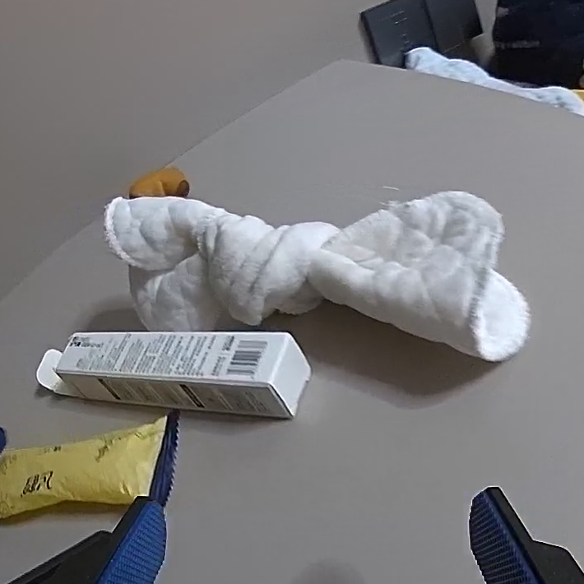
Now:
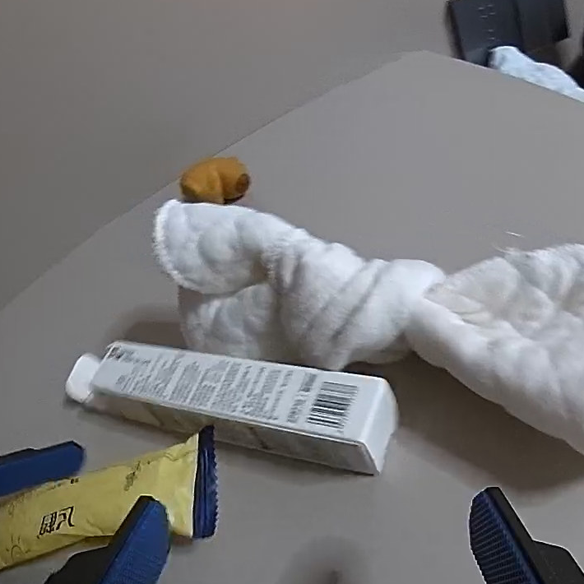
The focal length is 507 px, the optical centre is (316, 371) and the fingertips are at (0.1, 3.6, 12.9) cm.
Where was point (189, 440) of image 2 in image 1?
[156, 421]
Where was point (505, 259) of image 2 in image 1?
[388, 210]
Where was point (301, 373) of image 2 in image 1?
[223, 336]
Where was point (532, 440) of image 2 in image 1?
[426, 356]
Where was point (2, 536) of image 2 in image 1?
out of view
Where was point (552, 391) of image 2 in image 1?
[424, 300]
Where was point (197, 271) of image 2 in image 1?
[141, 250]
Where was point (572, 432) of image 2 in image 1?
[447, 332]
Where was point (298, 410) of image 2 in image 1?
[220, 365]
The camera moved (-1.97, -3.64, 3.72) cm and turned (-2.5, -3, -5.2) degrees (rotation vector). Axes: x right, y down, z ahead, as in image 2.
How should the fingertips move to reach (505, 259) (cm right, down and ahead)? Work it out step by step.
In image 1: (388, 210)
Lens distortion: too large to triangulate
Depth by eye ≈ 17.7 cm
Right of the camera ≈ 7.1 cm
Down from the camera ≈ -4.2 cm
Offset = (right, down, depth) − fingertips = (7.1, -4.2, 17.7) − (0.1, 3.6, 12.9) = (7.0, -7.8, 4.8) cm
Between the fingers? no
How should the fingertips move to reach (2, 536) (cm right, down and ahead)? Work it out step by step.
In image 1: out of view, so can't triangulate
Depth by eye ≈ 20.1 cm
Right of the camera ≈ -15.2 cm
Down from the camera ≈ 8.0 cm
Offset = (right, down, depth) − fingertips = (-15.2, 8.0, 20.1) − (0.1, 3.6, 12.9) = (-15.3, 4.4, 7.2) cm
Between the fingers? no
